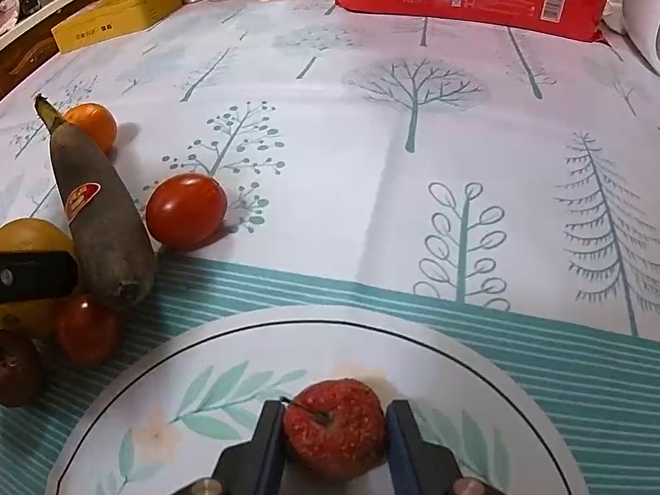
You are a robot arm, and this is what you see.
Prompt: If the dark avocado-like fruit at column 8, row 357 and the little red fruit at column 335, row 423 traded places in a tray, with the little red fruit at column 335, row 423 moving to where the dark avocado-like fruit at column 8, row 357 is, which way in the image would the little red fruit at column 335, row 423 move, left or right?
Response: Left

Prompt: Always grabbing the leftmost remaining item in view, which of the little red fruit at column 335, row 423 or the dark avocado-like fruit at column 8, row 357 gets picked second?
Response: The little red fruit

